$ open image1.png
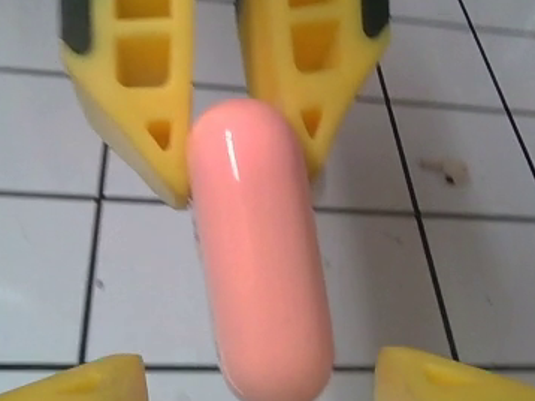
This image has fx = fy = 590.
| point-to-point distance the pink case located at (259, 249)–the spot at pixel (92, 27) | 53 mm. |
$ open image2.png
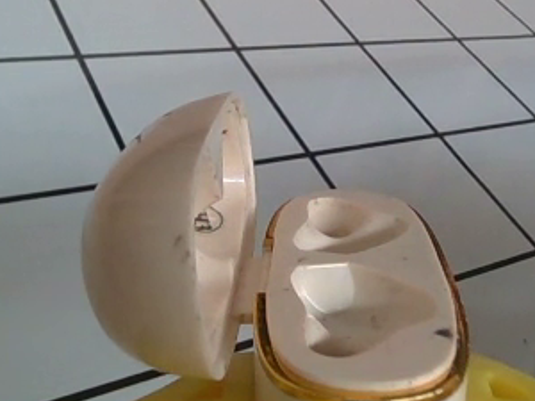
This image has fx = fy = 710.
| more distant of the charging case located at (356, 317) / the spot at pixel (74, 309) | The spot at pixel (74, 309). |
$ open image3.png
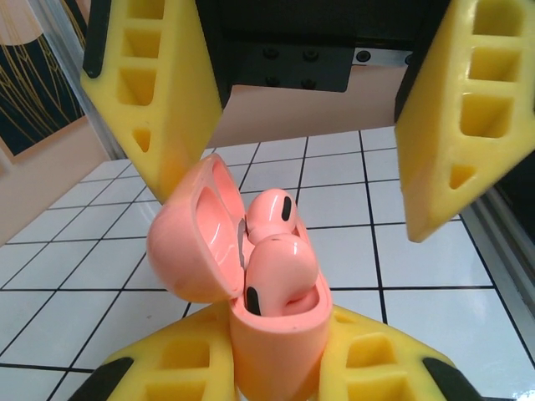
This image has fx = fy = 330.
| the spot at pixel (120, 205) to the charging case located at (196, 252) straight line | 586 mm. |
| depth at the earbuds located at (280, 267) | 66 mm. |
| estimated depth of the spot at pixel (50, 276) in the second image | 298 mm. |
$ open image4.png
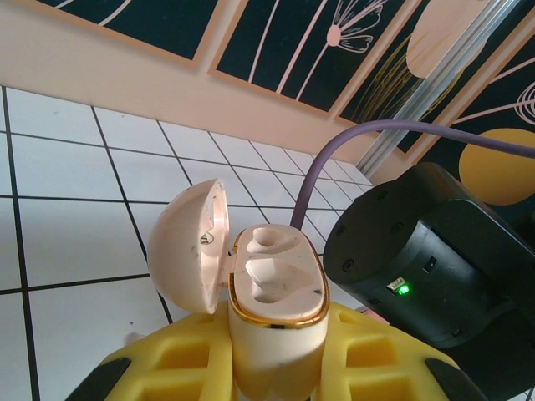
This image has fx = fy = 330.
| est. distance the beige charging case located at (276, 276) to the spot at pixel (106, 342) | 222 mm. |
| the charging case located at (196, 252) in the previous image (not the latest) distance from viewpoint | 57 mm. |
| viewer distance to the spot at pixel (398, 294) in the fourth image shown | 134 mm. |
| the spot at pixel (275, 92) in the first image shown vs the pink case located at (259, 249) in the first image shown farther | The spot at pixel (275, 92) in the first image shown. |
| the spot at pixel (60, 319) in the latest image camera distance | 240 mm. |
